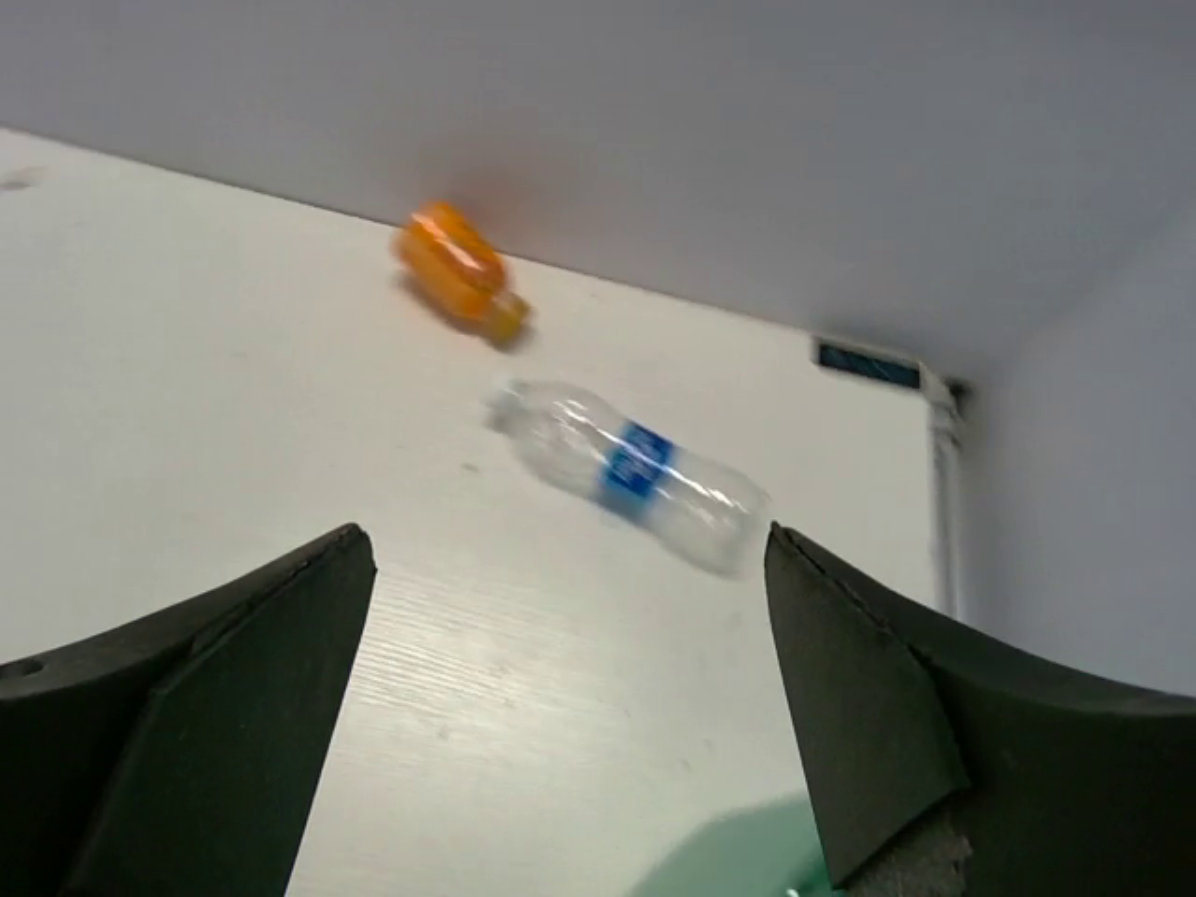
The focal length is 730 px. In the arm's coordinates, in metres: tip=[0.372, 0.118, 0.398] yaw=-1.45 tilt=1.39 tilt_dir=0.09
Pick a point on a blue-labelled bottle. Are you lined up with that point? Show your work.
Blue-labelled bottle: pixel (703, 509)
Going straight down, the gripper lands at: (502, 758)
Offset right in the image: about 0.138 m
Offset up in the image: about 0.178 m
Image right, in the arm's axes = (cos(yaw), sin(yaw)) = (cos(-1.45), sin(-1.45)) = (0.121, -0.993)
Image up, in the arm's axes = (-sin(yaw), cos(yaw)) = (0.993, 0.121)
Move = offset right * image right + offset up * image up = 0.138 * (0.121, -0.993) + 0.178 * (0.993, 0.121) = (0.193, -0.115) m
Target = tip + move = (0.372, 0.118) + (0.193, -0.115) = (0.565, 0.003) m
Length of the move = sqrt(0.193^2 + (-0.115)^2) = 0.225 m
Lined up (within 0.02 m)? 0.225 >= 0.02, so no
